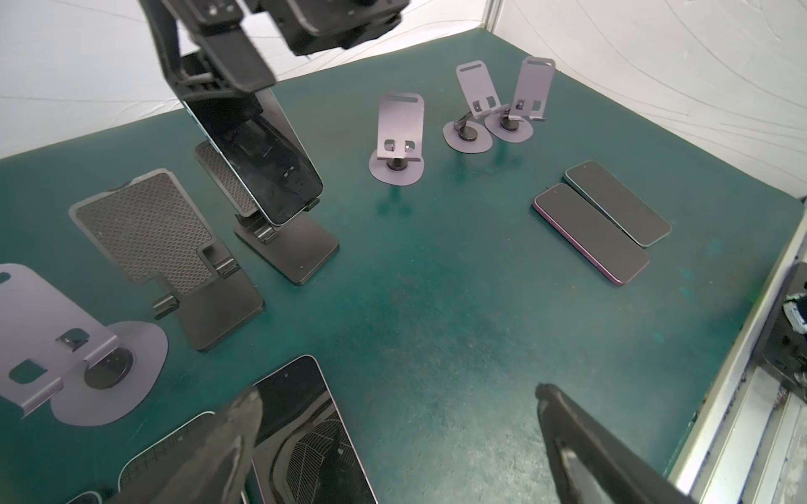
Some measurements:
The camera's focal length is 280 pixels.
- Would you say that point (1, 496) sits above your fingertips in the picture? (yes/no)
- No
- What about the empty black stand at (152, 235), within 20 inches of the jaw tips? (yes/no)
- Yes
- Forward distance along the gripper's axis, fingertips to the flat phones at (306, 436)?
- 8.3 centimetres
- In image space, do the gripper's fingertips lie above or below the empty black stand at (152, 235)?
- Below
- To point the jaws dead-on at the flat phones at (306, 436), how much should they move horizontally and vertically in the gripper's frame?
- 7.5 centimetres left, 15.4 centimetres down
